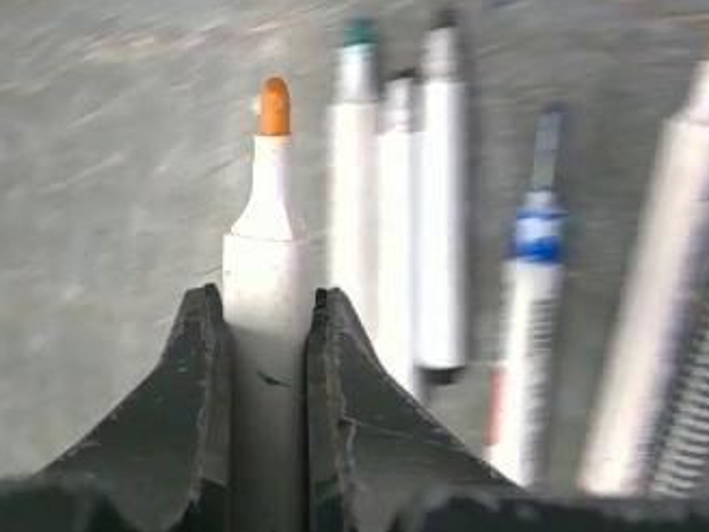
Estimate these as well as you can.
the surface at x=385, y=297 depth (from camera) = 22.5 cm
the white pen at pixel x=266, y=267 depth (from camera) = 11.8 cm
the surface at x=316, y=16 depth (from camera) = 22.3 cm
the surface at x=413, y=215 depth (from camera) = 22.0 cm
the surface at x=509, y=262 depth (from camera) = 22.2 cm
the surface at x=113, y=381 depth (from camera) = 25.8 cm
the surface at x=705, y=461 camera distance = 21.7 cm
